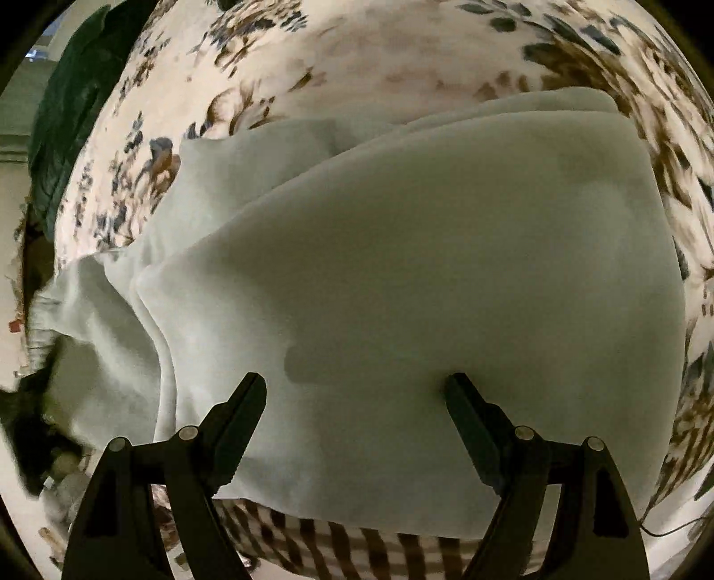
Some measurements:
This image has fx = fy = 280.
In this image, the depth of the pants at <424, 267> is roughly 4.4 in.
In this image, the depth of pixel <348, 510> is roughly 4.7 in.
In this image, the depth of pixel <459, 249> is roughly 4.2 in.
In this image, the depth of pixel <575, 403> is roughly 3.8 in.
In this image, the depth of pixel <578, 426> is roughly 3.7 in.
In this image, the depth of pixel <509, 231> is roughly 4.1 in.
